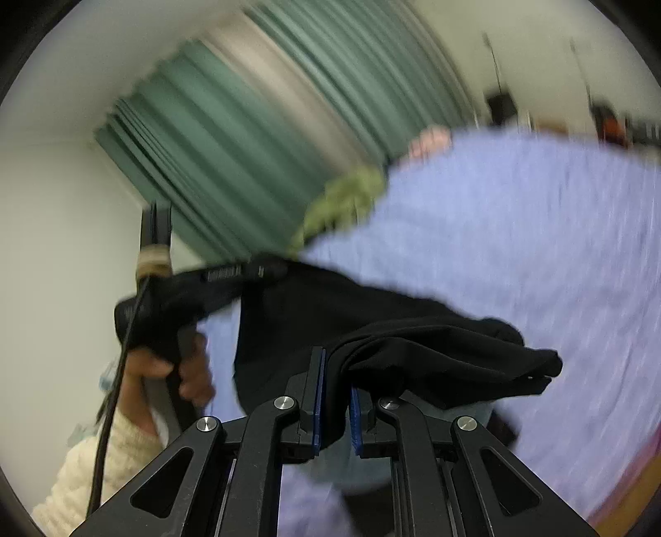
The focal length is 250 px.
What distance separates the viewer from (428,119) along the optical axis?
6.800ft

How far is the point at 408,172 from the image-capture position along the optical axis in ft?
4.261

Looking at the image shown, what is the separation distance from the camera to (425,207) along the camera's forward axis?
3.082 feet

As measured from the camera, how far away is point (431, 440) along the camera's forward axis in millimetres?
58

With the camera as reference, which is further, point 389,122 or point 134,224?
point 389,122

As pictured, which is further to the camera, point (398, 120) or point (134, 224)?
point (398, 120)

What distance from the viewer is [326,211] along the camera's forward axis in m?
1.332

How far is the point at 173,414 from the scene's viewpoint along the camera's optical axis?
158 mm

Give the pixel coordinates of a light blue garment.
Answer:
[364, 463]

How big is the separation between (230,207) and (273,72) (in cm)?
129.8

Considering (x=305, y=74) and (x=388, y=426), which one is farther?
(x=305, y=74)

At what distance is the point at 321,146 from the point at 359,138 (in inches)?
14.32

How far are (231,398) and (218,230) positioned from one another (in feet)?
5.893

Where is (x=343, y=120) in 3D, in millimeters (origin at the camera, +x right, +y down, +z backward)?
(82, -1461, -1938)

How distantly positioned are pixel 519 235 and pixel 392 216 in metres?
0.586

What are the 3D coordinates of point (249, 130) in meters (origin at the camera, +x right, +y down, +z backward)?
(-0.728, -1.324, -1.810)

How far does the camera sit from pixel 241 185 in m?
2.010

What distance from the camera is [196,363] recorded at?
0.613 feet
